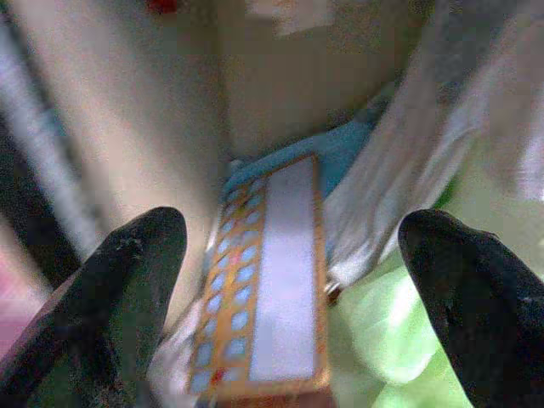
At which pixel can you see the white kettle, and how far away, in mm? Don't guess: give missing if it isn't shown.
missing
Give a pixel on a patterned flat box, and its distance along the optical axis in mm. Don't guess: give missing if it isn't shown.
(267,288), 472 millimeters
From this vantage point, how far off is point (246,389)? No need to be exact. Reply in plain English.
Close to 395 millimeters.
